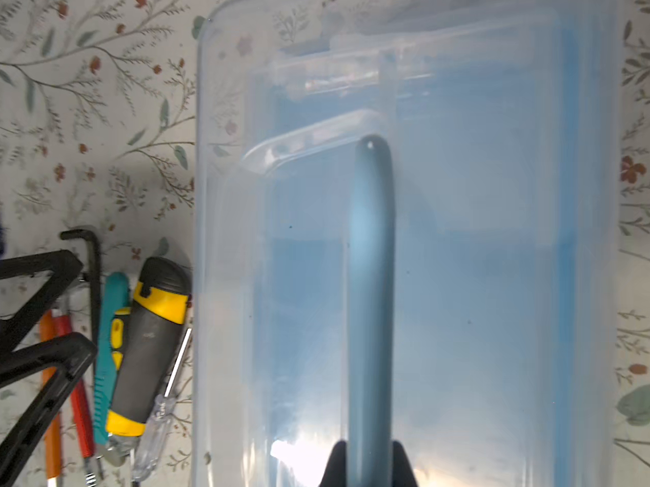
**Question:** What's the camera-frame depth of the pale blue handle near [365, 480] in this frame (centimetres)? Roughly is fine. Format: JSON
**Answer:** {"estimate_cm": 7}

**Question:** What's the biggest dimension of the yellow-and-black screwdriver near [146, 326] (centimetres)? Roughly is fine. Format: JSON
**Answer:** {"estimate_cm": 14}

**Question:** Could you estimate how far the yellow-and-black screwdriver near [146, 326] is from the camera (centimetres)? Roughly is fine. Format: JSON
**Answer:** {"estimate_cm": 28}

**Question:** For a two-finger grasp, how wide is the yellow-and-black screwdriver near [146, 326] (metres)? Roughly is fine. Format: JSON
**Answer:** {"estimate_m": 0.05}

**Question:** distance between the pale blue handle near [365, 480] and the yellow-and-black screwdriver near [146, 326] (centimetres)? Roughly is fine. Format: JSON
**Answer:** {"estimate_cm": 28}

